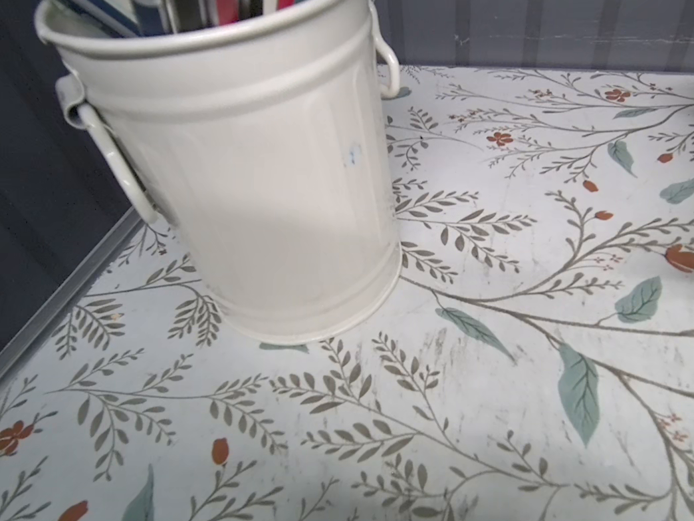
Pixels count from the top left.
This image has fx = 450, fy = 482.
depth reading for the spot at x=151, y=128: 14.0 cm
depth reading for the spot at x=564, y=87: 30.0 cm
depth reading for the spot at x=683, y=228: 19.6 cm
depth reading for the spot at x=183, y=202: 15.8 cm
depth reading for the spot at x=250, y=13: 12.7 cm
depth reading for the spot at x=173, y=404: 18.7 cm
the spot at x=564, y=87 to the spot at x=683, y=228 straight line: 14.2 cm
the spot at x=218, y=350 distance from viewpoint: 20.1 cm
